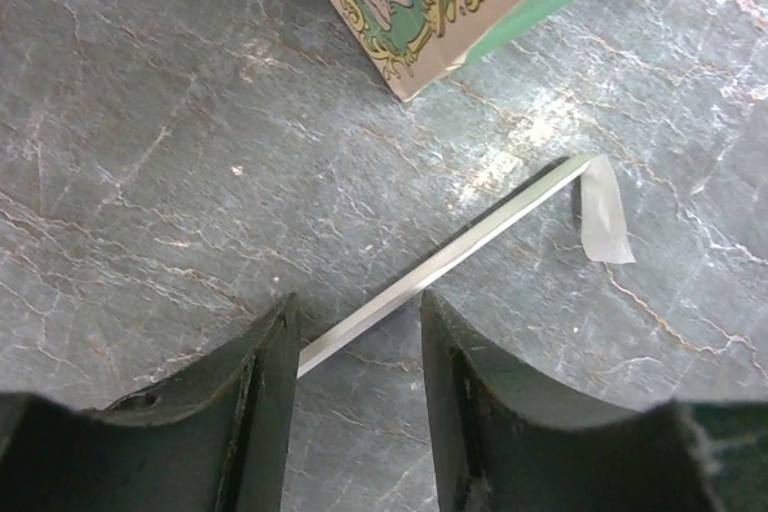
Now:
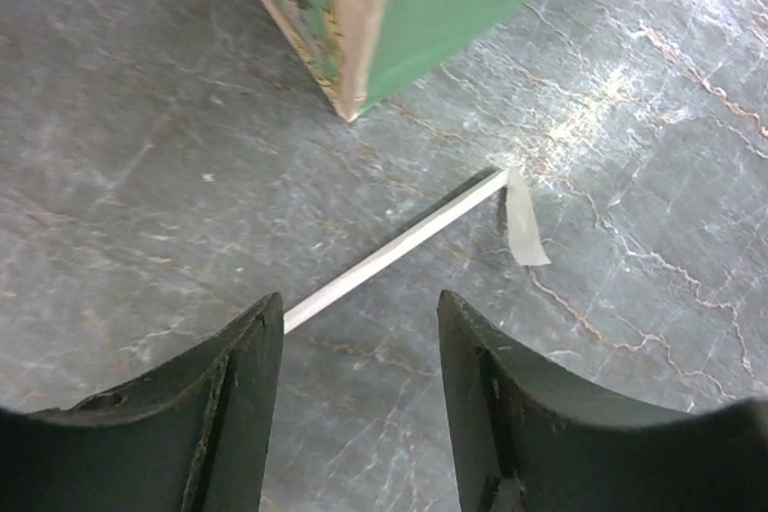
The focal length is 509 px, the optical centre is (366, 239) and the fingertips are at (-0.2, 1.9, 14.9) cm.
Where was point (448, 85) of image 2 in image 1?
[516, 59]
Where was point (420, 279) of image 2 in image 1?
[486, 283]
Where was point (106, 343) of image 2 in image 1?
[117, 372]
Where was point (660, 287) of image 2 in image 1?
[745, 283]
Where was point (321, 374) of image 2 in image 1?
[373, 397]
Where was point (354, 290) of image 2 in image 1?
[412, 299]
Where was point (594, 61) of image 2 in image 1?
[676, 30]
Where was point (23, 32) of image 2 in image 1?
out of view
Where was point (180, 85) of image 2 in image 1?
[202, 60]
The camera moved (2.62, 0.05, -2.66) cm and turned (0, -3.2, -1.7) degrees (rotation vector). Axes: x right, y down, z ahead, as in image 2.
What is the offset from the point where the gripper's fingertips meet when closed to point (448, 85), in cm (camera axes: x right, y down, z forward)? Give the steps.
In image 1: (516, 59)
Lens distortion: small
With the camera's turn undone = (516, 59) rotated by (0, 3.2, 1.7) degrees = (553, 61)
Parallax in x = 553 − 448 = 105 px
Pixels from centre = 553 − 366 = 187 px
Depth = (focal length × move right − pixels from centre × move ahead) ÷ parallax = (509 × 2.62 − 187 × (-2.66)) ÷ 105 = (1333.58 − (-497.42)) ÷ 105 = 1831 ÷ 105 = 17.4 cm
Right of the camera = (x − centre x) × depth ÷ focal length = (448 − 366) × 17.4 ÷ 509 = 2.8 cm
Down from the camera = (y − centre y) × depth ÷ focal length = (85 − 239) × 17.4 ÷ 509 = -5.3 cm
Offset = (right, down, depth) − fingertips = (2.8, -5.3, 17.4) − (-0.2, 1.9, 14.9) = (3.0, -7.2, 2.5) cm
Is that point where the fingertips would close? no
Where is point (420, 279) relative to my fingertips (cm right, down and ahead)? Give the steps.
In image 1: (486, 283)
Lens distortion: small
With the camera's turn undone = (486, 283) rotated by (0, 3.2, 1.7) degrees = (515, 288)
Parallax in x = 515 − 420 = 95 px
Pixels from centre = 515 − 366 = 149 px
Depth = (focal length × move right − pixels from centre × move ahead) ÷ parallax = (509 × 2.62 − 149 × (-2.66)) ÷ 95 = (1333.58 − (-396.34)) ÷ 95 = 1729.92 ÷ 95 = 18.2 cm
Right of the camera = (x − centre x) × depth ÷ focal length = (420 − 366) × 18.2 ÷ 509 = 1.9 cm
Down from the camera = (y − centre y) × depth ÷ focal length = (279 − 239) × 18.2 ÷ 509 = 1.4 cm
Offset = (right, down, depth) − fingertips = (1.9, 1.4, 18.2) − (-0.2, 1.9, 14.9) = (2.1, -0.5, 3.3) cm
Is that point where the fingertips would close? no
